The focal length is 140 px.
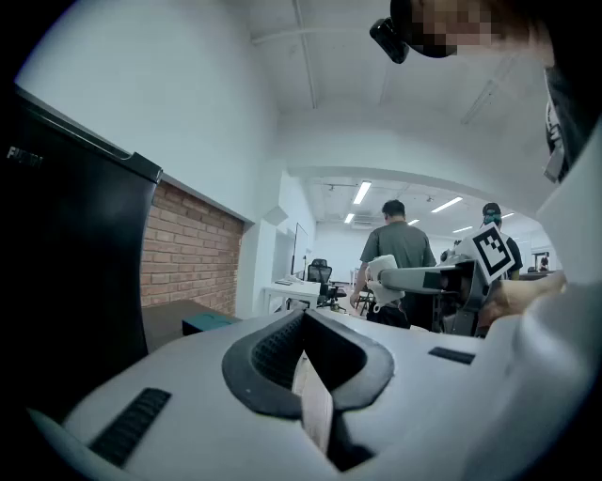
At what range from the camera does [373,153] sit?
1.425 m

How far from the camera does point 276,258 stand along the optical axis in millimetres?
2066

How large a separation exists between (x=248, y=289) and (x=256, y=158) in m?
1.309

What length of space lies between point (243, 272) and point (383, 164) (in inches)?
76.06

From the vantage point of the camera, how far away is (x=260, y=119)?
119.1 cm

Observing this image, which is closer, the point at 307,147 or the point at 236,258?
the point at 236,258

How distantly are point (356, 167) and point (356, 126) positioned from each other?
0.674 meters

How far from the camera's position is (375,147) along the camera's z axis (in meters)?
1.431

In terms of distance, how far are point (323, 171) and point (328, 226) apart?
390.9 cm

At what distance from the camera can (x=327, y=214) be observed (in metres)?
5.257

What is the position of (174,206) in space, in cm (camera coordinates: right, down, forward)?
(-74.9, -19.6, 65.9)

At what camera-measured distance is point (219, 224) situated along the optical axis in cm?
106.9

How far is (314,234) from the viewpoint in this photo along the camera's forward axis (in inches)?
211.80

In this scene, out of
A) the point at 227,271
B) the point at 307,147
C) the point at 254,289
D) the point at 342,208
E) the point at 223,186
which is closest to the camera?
the point at 223,186

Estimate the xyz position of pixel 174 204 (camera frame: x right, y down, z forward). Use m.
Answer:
(-0.750, -0.207, 0.658)

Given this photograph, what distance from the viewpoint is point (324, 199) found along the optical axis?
4.520 meters

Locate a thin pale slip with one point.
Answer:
(315,405)

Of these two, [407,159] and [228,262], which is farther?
[407,159]
